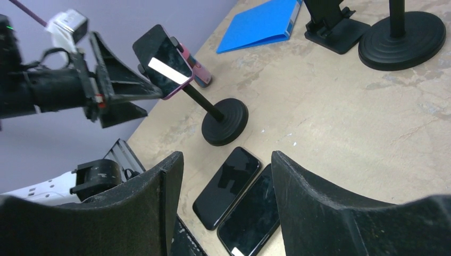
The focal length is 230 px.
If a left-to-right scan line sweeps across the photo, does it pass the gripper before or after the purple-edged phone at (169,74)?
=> after
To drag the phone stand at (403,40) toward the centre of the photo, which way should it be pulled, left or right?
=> left
